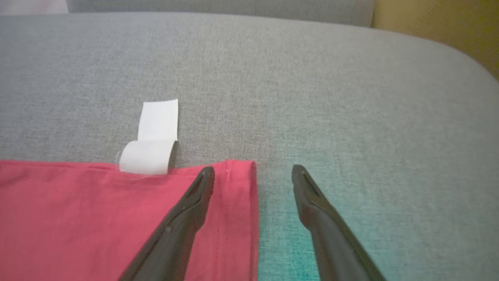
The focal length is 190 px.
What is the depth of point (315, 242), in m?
0.073
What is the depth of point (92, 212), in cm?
10.3
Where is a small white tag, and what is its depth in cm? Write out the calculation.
Location: (153, 137)
Opposite edges: (140, 120), (177, 120)
Apparent size = 177 - 140 = 37 px
Actual size: about 2.6 cm
Distance = focal length * actual size / apparent size = 190 * 2.6 / 37 = 13.4 cm
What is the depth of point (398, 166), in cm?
13.3
